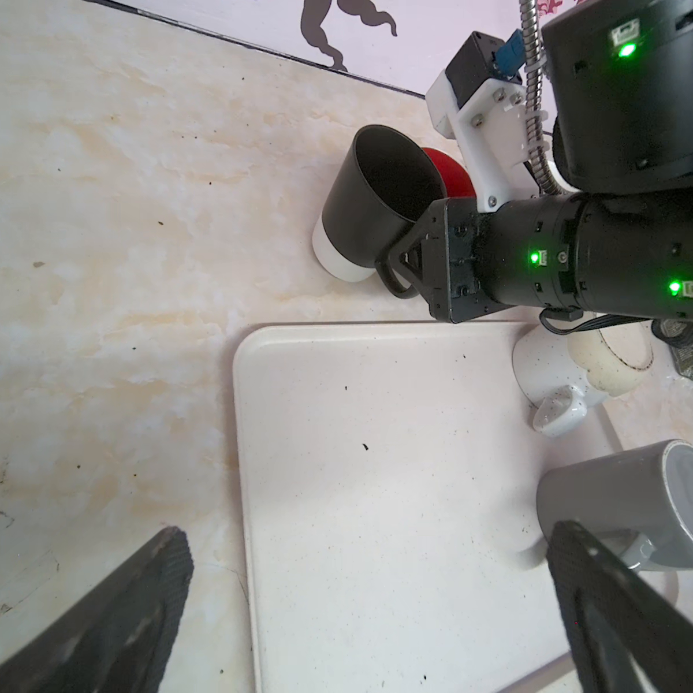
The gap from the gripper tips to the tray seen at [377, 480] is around 21 cm.
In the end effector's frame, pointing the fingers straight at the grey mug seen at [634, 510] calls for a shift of 19 cm to the right and 14 cm down.
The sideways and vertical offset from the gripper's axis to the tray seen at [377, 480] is 1 cm to the right and 14 cm down.
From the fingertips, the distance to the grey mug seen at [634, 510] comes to 26 cm.
